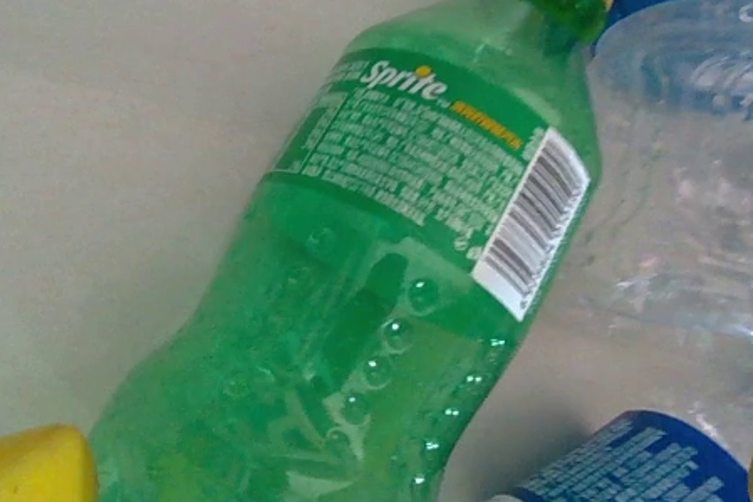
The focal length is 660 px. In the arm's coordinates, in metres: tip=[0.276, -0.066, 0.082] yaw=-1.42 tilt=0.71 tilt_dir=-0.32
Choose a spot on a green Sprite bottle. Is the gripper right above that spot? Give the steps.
Green Sprite bottle: at (376, 298)
Spot straight below the gripper: (395, 445)
Error right in the picture ≈ -0.004 m
Error up in the picture ≈ 0.023 m
Picture right, in the arm's axes = (cos(yaw), sin(yaw)) = (cos(-1.42), sin(-1.42)) = (0.150, -0.989)
Picture up, in the arm's axes = (-sin(yaw), cos(yaw)) = (0.989, 0.150)
Move = error right × picture right + error up × picture up = -0.004 × (0.150, -0.989) + 0.023 × (0.989, 0.150) = (0.022, 0.007) m
Goal = tip + move = (0.276, -0.066) + (0.022, 0.007) = (0.298, -0.059) m
Length of the move = √(0.022² + 0.007²) = 0.023 m
Lined up (within 0.02 m)? 0.023 ≥ 0.02, so no
